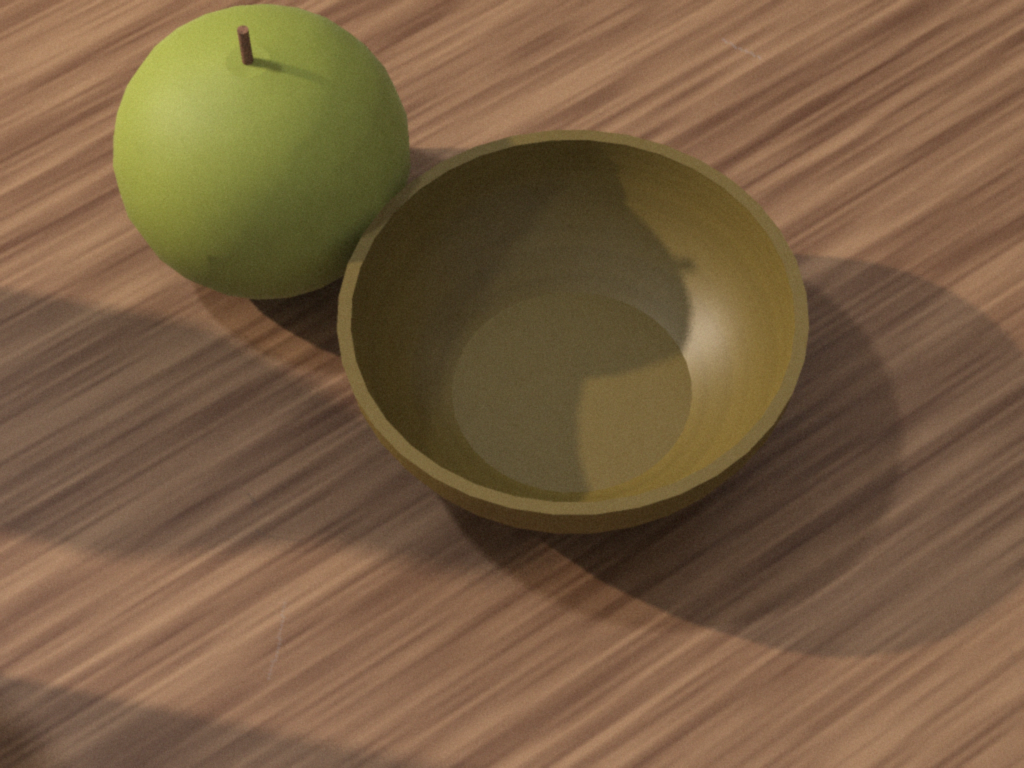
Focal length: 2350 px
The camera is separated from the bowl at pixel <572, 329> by 547 mm.
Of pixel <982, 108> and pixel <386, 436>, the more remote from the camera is pixel <982, 108>.
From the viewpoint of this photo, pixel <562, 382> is 539 mm away.
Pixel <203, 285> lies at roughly 540 mm from the camera.
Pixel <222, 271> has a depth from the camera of 526 mm.
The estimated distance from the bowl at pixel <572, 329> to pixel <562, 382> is 15 mm.
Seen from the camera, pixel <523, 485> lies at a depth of 523 mm.
